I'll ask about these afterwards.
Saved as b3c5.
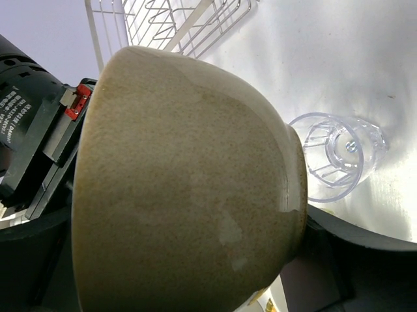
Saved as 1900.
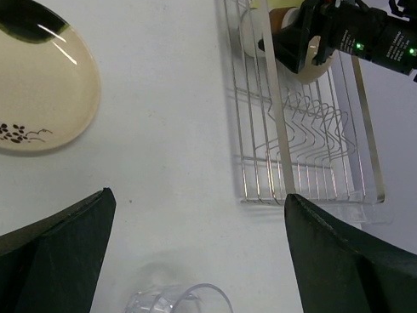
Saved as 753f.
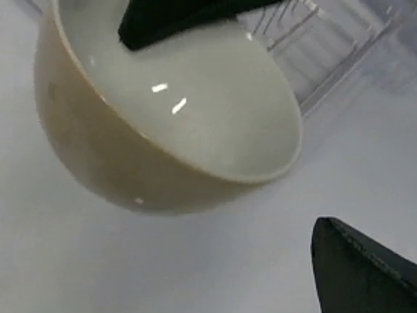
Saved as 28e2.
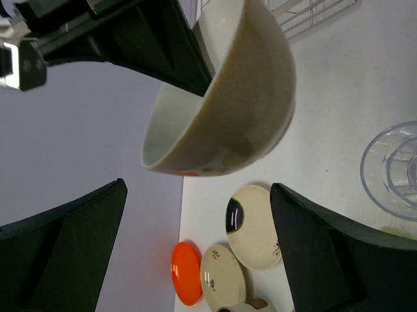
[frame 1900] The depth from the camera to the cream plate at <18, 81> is 315 millimeters.
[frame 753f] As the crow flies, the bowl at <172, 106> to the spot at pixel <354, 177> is 343 millimeters.
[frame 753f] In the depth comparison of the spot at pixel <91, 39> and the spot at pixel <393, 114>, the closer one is the spot at pixel <91, 39>.
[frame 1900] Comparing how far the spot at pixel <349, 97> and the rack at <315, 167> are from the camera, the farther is the spot at pixel <349, 97>.
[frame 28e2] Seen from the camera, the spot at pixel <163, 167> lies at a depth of 123 millimeters.
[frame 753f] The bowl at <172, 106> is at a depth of 269 millimeters.
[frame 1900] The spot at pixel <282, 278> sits 529 millimeters from the camera.
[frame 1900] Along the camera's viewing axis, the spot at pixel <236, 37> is 577 millimeters out.
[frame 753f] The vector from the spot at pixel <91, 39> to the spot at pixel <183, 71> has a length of 47 millimeters.
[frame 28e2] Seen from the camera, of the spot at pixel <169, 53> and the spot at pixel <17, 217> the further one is the spot at pixel <17, 217>.
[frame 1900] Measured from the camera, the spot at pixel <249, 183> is 519 millimeters away.
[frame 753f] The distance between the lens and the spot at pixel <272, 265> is 483 millimeters.
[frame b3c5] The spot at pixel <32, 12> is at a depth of 581 millimeters.
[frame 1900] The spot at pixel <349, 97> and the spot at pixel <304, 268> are 819 millimeters apart.
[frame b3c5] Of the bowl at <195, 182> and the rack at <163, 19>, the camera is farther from the rack.
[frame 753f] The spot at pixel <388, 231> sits 549 millimeters from the camera.
